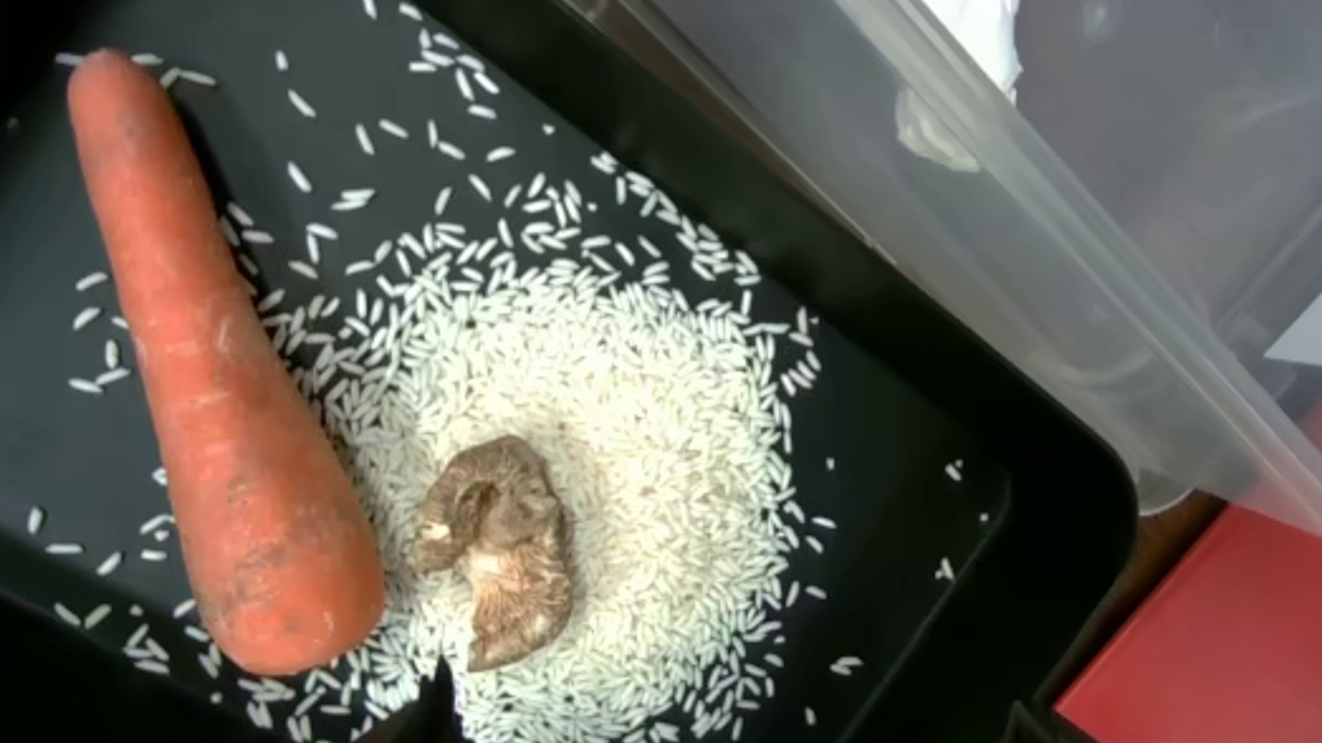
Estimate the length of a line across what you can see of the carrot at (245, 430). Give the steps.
Actual size ≈ 12.5 cm
Edge pixels: (143, 71), (313, 666)
Size in pixels = √((313 - 143)² + (666 - 71)²) = 619 px
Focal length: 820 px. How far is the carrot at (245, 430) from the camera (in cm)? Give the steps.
Distance = focal length × actual size / size in pixels = 820 × 12.5 / 619 = 16.6 cm
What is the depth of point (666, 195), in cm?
19.7
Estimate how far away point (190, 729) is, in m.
0.190
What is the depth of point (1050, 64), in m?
0.211
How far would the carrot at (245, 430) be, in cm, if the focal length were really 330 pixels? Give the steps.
Distance = focal length × actual size / size in pixels = 330 × 12.5 / 619 = 6.7 cm
